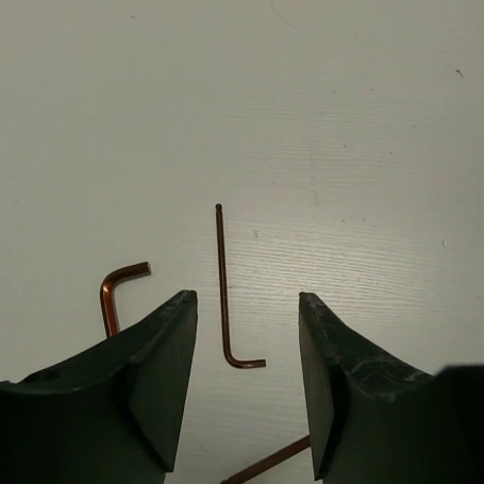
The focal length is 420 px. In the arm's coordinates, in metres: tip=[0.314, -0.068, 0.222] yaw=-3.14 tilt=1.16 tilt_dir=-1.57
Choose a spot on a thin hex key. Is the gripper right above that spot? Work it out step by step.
Thin hex key: at (242, 364)
Going straight down, the gripper lands at: (252, 341)
Offset right in the picture ≈ -0.008 m
Offset up in the picture ≈ -0.018 m
Picture right, in the arm's axes = (cos(yaw), sin(yaw)) = (cos(-3.14), sin(-3.14)) = (-1.000, -0.002)
Picture up, in the arm's axes = (-sin(yaw), cos(yaw)) = (0.002, -1.000)
Move = offset right × picture right + offset up × picture up = -0.008 × (-1.000, -0.002) + (-0.018) × (0.002, -1.000) = (0.008, 0.018) m
Goal = tip + move = (0.314, -0.068) + (0.008, 0.018) = (0.322, -0.050) m
Length of the move = √(0.008² + 0.018²) = 0.01970 m
Lined up (within 0.02 m)? 0.01970 < 0.02, so yes
